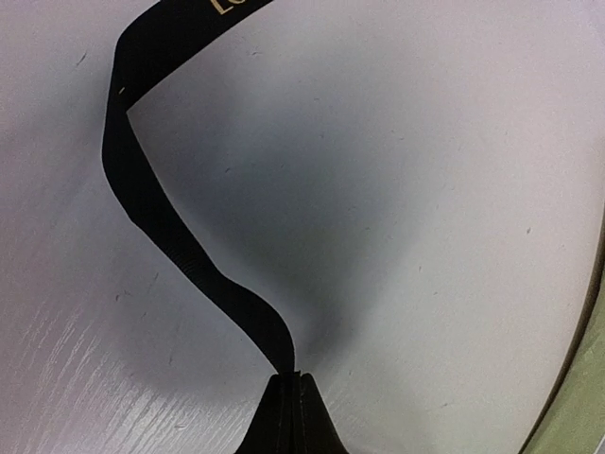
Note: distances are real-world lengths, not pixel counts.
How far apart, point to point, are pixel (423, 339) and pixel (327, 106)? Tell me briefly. Around 11.5cm, point to point.
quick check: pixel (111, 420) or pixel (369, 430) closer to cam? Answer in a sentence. It's pixel (111, 420).
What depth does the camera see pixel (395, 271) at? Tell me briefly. Roughly 13.3cm.
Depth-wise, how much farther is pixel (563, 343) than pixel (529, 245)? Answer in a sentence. It's 3.2cm deeper.
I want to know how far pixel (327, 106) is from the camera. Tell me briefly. About 12.1cm.
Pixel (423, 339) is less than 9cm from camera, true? nope
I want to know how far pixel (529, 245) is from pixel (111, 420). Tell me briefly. 24.3cm or so.
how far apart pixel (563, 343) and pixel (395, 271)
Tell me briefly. Best guess: 22.3cm.
